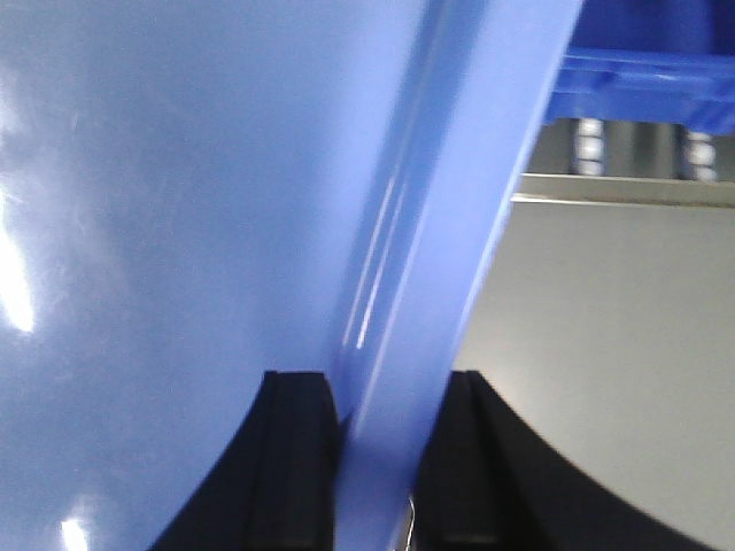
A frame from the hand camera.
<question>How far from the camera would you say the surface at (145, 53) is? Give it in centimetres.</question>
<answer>16.2</answer>
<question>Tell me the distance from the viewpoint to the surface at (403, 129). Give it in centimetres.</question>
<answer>14.8</answer>
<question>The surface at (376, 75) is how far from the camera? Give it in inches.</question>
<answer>5.8</answer>
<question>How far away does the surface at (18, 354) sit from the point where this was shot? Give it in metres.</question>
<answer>0.176</answer>
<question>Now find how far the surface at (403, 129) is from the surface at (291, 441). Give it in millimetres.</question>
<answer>90</answer>
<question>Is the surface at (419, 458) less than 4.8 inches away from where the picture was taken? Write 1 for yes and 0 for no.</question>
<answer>1</answer>
